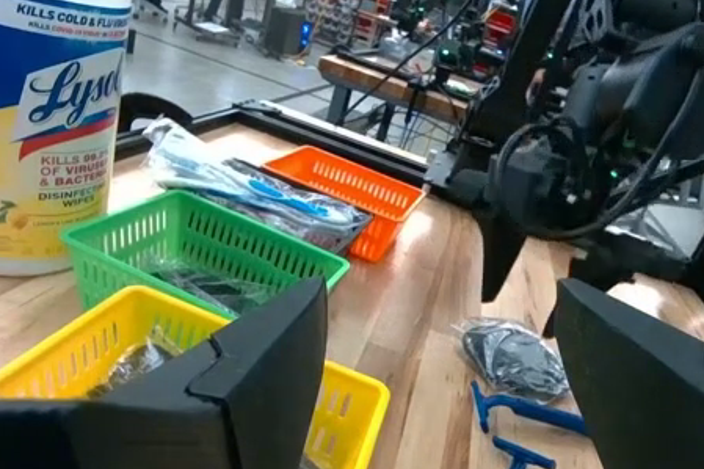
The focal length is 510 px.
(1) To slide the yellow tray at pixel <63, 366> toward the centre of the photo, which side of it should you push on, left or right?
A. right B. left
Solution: B
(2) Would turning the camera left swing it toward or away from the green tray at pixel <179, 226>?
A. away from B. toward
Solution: B
